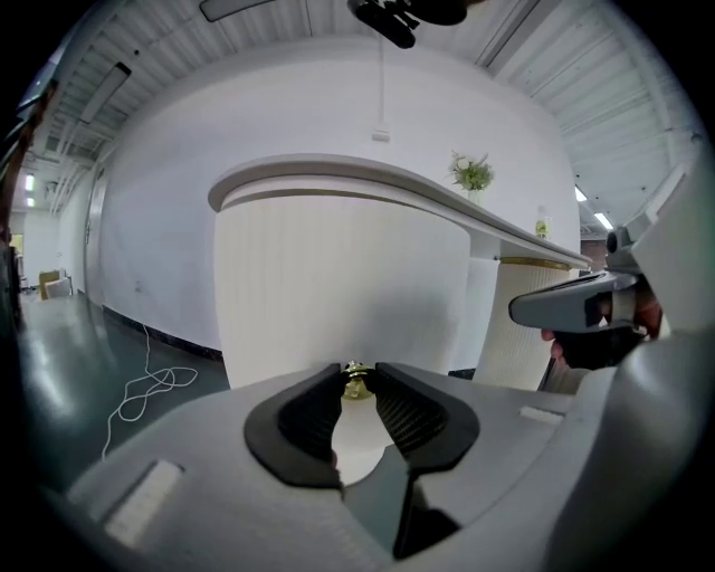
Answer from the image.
small brass knob pixel: x=355, y=384
